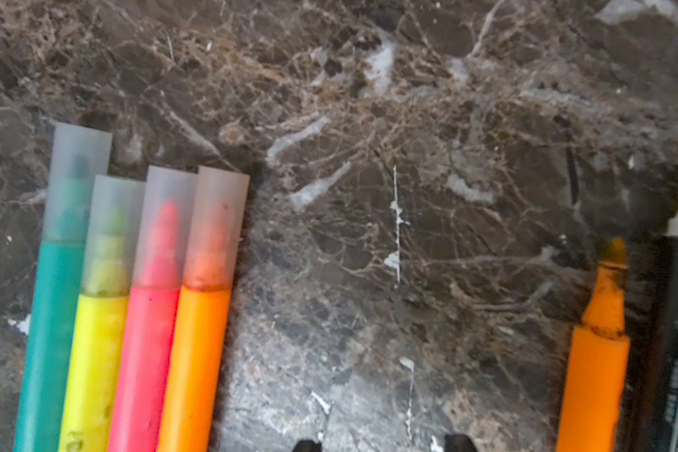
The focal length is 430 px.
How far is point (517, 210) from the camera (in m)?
0.134
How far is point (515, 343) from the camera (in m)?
0.136
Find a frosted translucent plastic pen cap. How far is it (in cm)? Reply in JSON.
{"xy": [115, 193], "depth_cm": 13.5}
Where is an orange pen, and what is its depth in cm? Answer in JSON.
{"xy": [601, 343], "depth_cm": 12.2}
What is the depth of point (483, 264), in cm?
13.6
